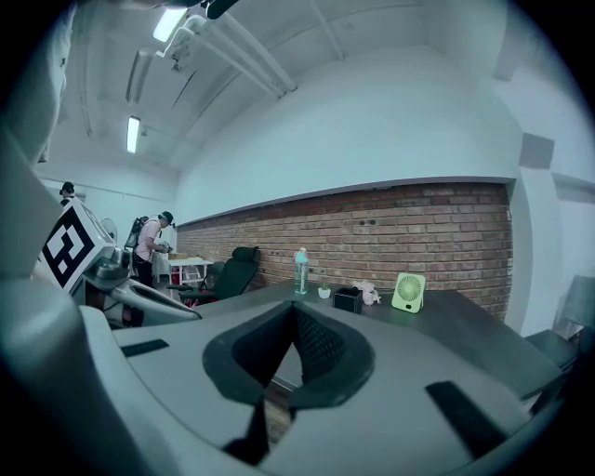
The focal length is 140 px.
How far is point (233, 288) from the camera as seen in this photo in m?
1.12

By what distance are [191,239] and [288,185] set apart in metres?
2.60

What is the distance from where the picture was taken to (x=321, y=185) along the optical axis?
969 mm

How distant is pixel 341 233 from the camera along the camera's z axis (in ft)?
3.30

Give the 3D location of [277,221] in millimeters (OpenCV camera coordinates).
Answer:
(-185, -126, 1331)

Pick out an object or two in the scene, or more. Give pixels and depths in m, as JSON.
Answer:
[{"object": "pen holder", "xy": [348, 300], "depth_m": 0.452}]

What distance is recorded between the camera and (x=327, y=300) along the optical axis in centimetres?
70.0

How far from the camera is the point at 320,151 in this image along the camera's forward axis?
0.99 metres

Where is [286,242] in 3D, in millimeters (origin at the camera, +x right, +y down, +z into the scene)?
(-91, 65, 1254)

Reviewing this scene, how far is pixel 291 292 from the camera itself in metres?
0.83

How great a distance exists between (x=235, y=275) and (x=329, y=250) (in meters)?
0.88

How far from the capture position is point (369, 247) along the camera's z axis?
0.89m

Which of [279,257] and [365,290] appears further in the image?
[279,257]

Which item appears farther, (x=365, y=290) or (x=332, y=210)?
(x=332, y=210)

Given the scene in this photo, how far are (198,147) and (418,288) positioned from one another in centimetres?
417.4

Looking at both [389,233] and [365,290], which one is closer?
[365,290]

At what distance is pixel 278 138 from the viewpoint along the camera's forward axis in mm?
1245

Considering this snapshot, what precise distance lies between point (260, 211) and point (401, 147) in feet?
4.40
